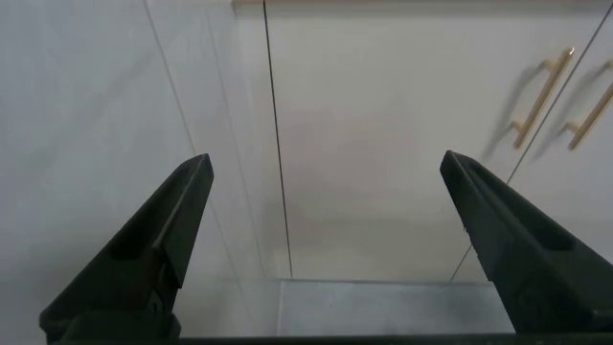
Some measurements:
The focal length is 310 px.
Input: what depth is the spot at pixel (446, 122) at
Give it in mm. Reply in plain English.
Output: The spot at pixel (446, 122) appears at a camera distance of 429 mm.
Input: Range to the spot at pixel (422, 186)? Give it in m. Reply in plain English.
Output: The distance from the camera to the spot at pixel (422, 186) is 0.518 m.
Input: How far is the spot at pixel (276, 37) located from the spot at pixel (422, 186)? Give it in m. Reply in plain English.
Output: Going straight from the spot at pixel (276, 37) to the spot at pixel (422, 186) covers 0.331 m.
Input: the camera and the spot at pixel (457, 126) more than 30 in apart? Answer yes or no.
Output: No.
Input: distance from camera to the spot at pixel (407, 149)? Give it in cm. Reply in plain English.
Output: Seen from the camera, the spot at pixel (407, 149) lies at a depth of 46.3 cm.
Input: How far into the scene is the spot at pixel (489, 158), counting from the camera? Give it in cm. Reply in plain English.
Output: From the viewpoint of this photo, the spot at pixel (489, 158) is 48.0 cm away.
